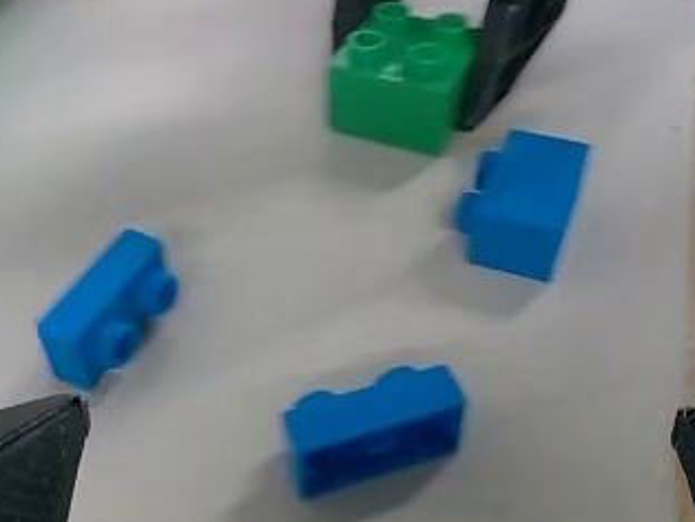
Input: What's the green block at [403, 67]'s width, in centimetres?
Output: 3.4 centimetres
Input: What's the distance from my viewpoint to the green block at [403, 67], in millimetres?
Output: 215 millimetres
